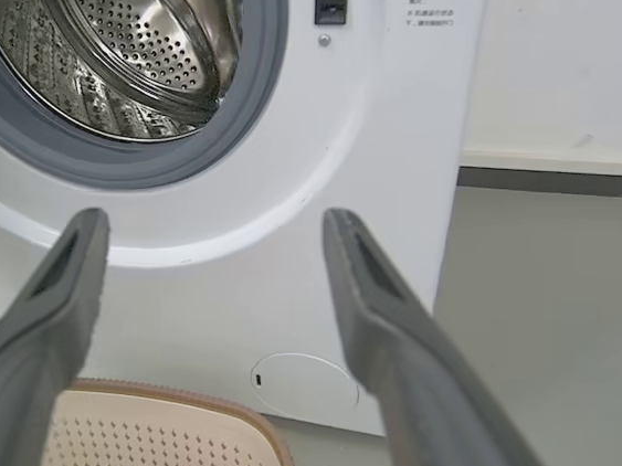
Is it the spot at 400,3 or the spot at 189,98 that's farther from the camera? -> the spot at 189,98
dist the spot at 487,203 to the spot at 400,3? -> about 0.749 m
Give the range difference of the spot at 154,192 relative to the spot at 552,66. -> about -0.456 m
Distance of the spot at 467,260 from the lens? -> about 0.936 m
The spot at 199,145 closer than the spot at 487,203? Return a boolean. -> true
